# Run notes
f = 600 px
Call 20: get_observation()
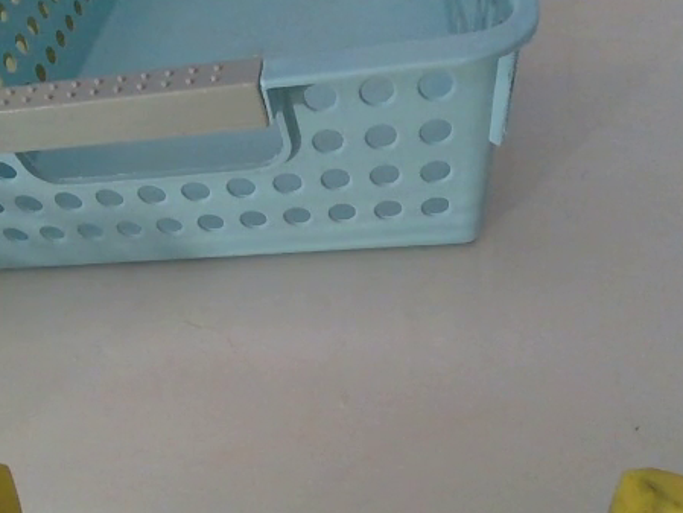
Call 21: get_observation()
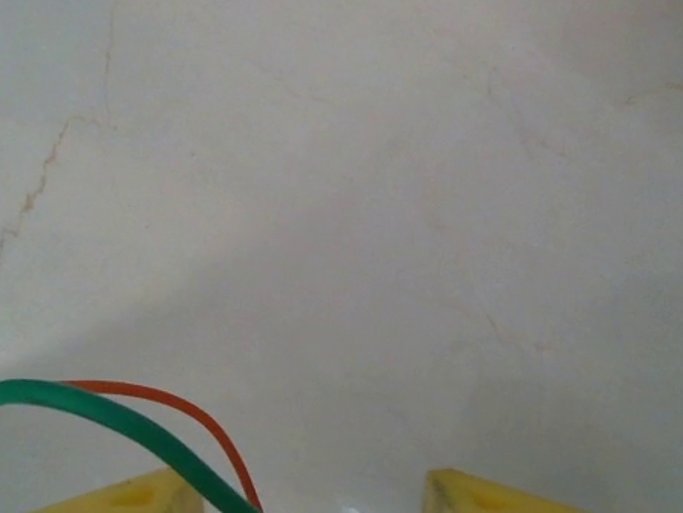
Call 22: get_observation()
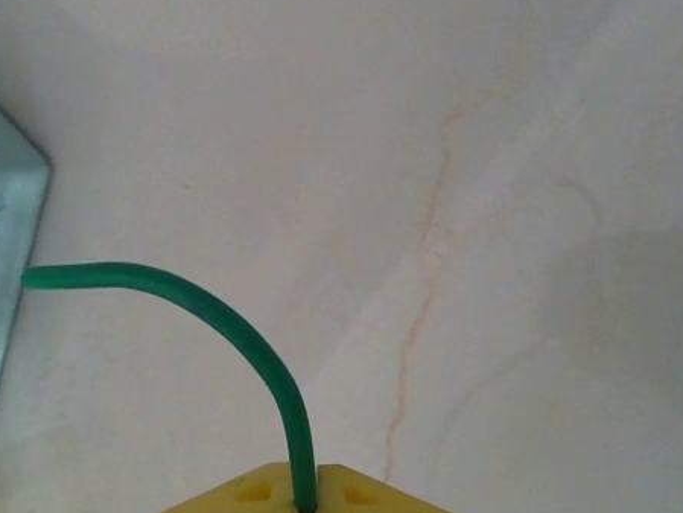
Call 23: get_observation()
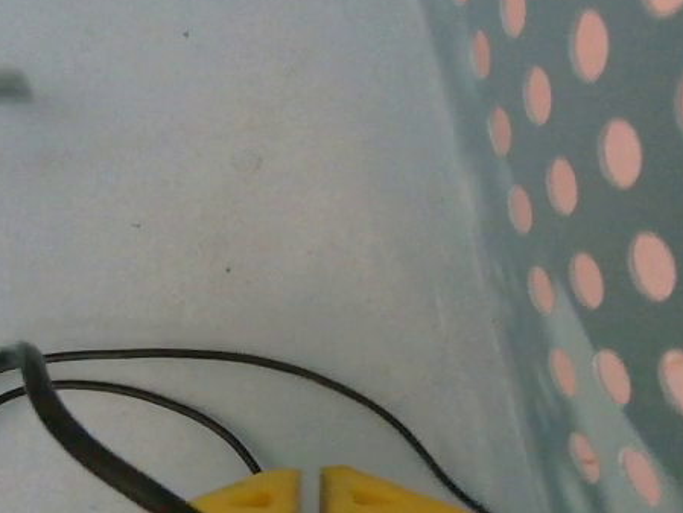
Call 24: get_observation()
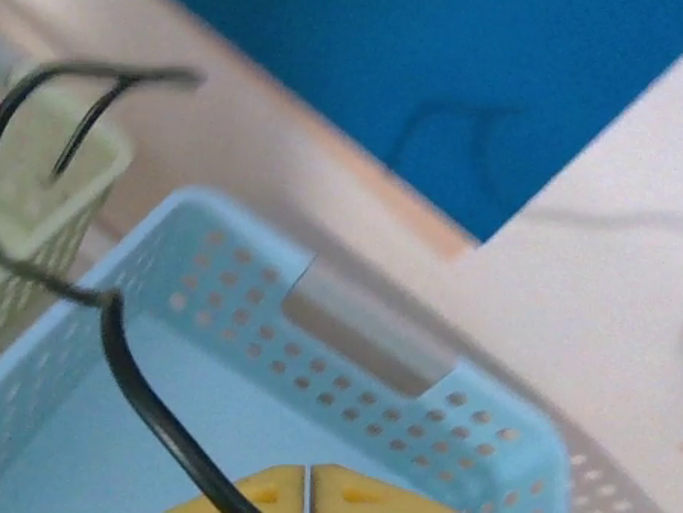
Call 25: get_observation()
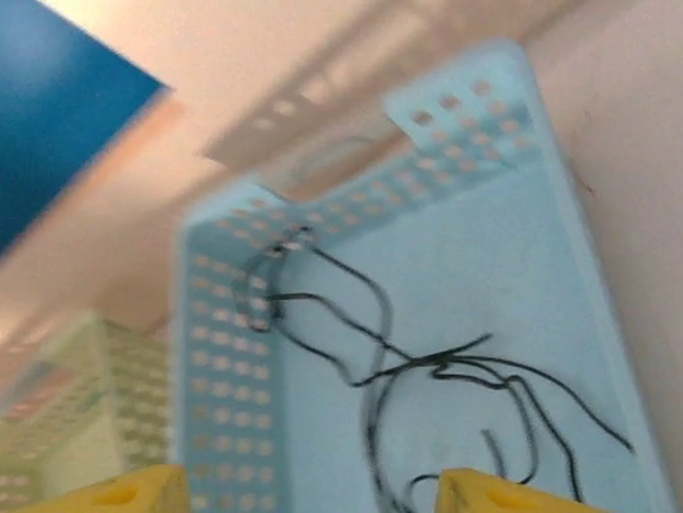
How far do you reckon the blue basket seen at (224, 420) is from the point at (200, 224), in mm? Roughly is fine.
113 millimetres
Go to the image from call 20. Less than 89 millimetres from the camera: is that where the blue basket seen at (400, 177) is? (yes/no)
no
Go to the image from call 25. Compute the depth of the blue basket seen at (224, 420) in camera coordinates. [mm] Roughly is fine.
319 millimetres
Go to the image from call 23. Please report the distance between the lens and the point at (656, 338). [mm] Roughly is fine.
77 millimetres
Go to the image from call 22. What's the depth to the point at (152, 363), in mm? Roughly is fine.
218 millimetres
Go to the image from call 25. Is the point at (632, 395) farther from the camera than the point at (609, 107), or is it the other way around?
the point at (609, 107)
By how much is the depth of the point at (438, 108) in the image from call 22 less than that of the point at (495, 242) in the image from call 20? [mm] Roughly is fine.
62 millimetres
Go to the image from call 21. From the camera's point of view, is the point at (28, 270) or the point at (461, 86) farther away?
the point at (28, 270)
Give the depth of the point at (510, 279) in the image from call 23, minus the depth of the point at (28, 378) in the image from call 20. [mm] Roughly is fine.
-75 millimetres
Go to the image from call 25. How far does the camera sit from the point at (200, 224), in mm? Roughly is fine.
345 millimetres
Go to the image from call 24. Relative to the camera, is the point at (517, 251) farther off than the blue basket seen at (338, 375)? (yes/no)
no
